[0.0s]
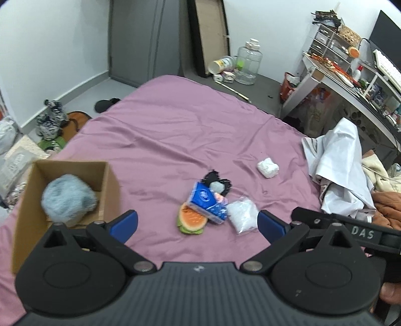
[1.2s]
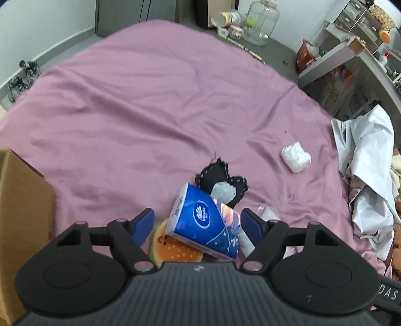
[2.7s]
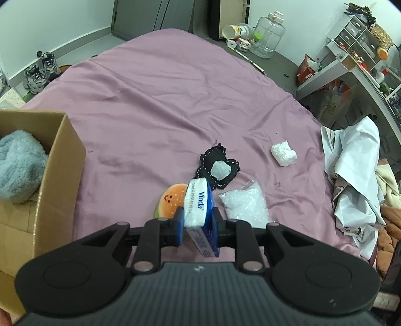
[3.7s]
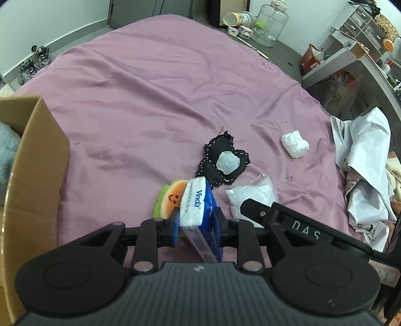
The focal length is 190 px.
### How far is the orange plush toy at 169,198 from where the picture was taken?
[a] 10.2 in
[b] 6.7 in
[b] 6.7 in

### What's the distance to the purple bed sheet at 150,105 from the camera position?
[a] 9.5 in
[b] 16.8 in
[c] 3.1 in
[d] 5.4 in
[a] 9.5 in

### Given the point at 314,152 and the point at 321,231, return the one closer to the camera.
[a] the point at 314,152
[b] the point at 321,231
[b] the point at 321,231

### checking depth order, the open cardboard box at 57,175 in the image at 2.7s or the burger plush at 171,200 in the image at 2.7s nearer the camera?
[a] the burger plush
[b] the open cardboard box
[b] the open cardboard box

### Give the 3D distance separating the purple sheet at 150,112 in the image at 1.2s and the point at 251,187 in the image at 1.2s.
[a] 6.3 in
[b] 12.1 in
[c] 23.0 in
[a] 6.3 in

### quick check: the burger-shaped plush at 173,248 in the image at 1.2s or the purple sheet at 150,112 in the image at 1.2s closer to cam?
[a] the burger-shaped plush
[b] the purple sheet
[a] the burger-shaped plush

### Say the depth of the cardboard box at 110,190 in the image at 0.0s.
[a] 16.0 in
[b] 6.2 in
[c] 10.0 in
[c] 10.0 in

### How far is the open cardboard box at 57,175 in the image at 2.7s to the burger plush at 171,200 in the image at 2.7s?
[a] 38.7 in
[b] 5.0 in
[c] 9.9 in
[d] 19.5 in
[b] 5.0 in

